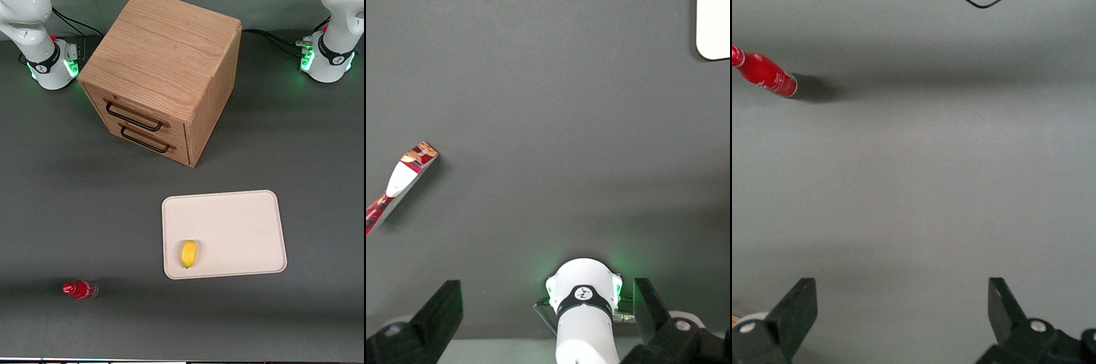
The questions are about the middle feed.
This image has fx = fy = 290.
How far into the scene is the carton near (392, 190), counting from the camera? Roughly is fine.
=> 60 cm
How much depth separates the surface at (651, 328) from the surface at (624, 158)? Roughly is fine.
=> 50 cm
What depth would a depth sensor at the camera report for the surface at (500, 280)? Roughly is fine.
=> 75 cm
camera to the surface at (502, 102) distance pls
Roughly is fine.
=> 60 cm
